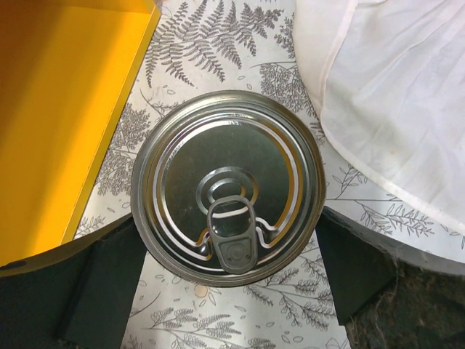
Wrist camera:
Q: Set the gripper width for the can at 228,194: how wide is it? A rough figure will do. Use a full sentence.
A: To grasp the can at 228,194, the gripper must open about 79 mm.
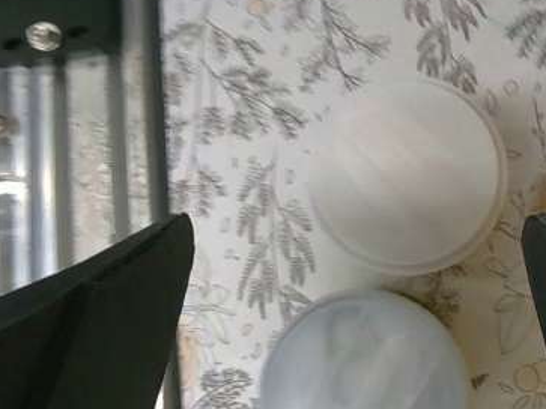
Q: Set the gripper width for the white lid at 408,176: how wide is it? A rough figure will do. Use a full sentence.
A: To grasp the white lid at 408,176, the gripper must open about 64 mm.
